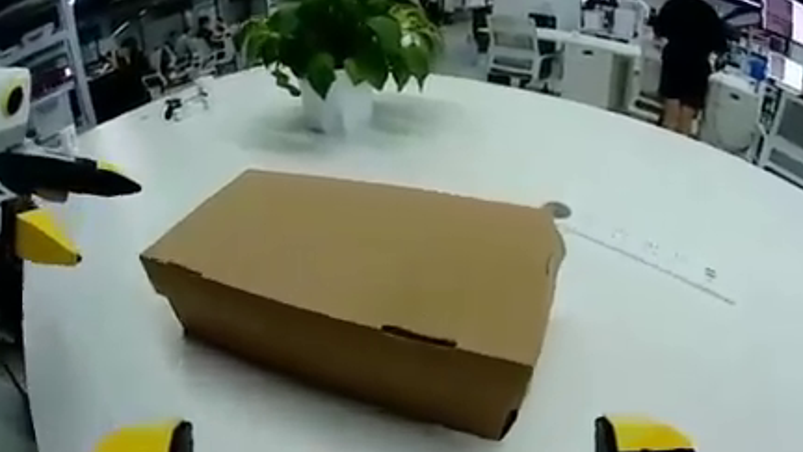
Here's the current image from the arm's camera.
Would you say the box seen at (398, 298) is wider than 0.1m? Yes
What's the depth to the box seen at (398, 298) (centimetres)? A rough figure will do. 22cm
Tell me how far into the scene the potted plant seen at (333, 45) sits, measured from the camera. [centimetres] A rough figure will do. 58cm
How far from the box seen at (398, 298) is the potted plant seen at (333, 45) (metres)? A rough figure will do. 0.52m
